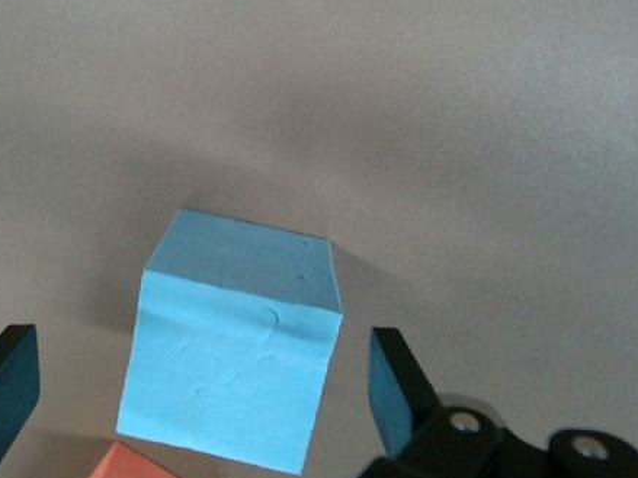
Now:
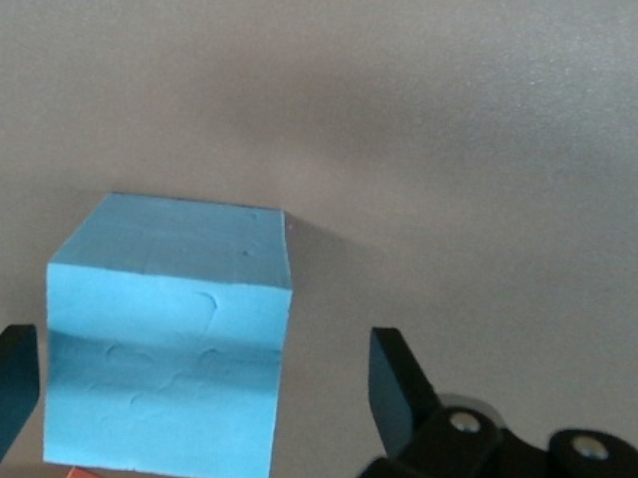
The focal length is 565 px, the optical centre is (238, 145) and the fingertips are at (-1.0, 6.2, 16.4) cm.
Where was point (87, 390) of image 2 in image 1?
[161, 378]
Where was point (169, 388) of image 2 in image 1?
[229, 384]
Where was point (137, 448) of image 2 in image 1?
[196, 430]
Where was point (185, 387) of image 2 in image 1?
[243, 384]
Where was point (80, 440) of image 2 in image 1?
[149, 418]
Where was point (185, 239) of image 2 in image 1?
[250, 258]
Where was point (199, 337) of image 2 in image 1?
[261, 344]
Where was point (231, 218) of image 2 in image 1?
[287, 243]
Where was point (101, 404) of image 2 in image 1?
[170, 391]
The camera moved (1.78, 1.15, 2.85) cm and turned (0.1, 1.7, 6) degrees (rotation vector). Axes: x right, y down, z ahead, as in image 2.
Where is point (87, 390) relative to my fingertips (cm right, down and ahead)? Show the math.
In image 1: (161, 378)
Lens distortion: small
Without the rotation = (161, 378) rotated by (-0.1, -1.7, -6) degrees = (169, 388)
Shift in x = 169 − 87 = 82 px
Pixels from centre = 169 − 238 = -69 px
Depth = (focal length × move right − pixels from centre × move ahead) / shift = (565 × 1.78 − (-69) × 2.85) / 82 = (1005.7 − (-196.65)) / 82 = 1202.35 / 82 = 14.7 cm
Right of the camera = (x − centre x) × depth / focal length = (87 − 238) × 14.7 / 565 = -3.9 cm
Down from the camera = (y − centre y) × depth / focal length = (390 − 145) × 14.7 / 565 = 6.4 cm
Offset = (right, down, depth) − fingertips = (-3.9, 6.4, 14.7) − (-1.0, 6.2, 16.4) = (-2.9, 0.2, -1.7) cm
Between the fingers? maybe
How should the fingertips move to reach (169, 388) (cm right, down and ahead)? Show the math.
In image 1: (229, 384)
Lens distortion: small
Without the rotation = (229, 384) rotated by (-0.1, -1.7, -6) degrees = (237, 386)
Shift in x = 237 − 169 = 68 px
Pixels from centre = 237 − 238 = -1 px
Depth = (focal length × move right − pixels from centre × move ahead) / shift = (565 × 1.78 − (-1) × 2.85) / 68 = (1005.7 − (-2.85)) / 68 = 1008.55 / 68 = 14.8 cm
Right of the camera = (x − centre x) × depth / focal length = (169 − 238) × 14.8 / 565 = -1.8 cm
Down from the camera = (y − centre y) × depth / focal length = (388 − 145) × 14.8 / 565 = 6.4 cm
Offset = (right, down, depth) − fingertips = (-1.8, 6.4, 14.8) − (-1.0, 6.2, 16.4) = (-0.8, 0.2, -1.6) cm
Between the fingers? yes
